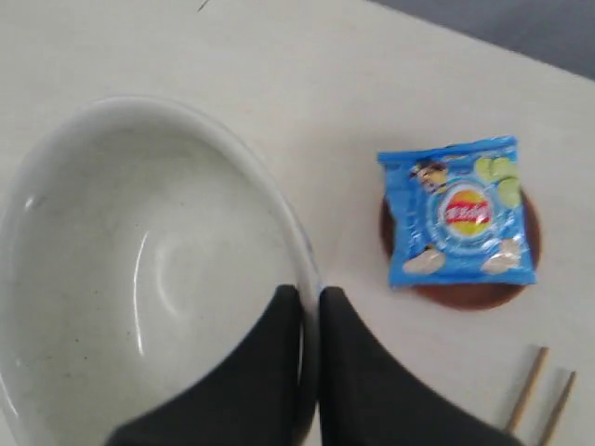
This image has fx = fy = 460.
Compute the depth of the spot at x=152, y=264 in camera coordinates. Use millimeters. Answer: 183 mm.
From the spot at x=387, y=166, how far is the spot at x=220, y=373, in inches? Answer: 13.7 in.
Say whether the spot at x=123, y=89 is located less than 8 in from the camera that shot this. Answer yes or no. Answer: No.
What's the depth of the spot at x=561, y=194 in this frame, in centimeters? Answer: 45.3 cm.
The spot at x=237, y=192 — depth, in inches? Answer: 6.6 in.
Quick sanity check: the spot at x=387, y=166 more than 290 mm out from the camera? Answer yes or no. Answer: Yes.
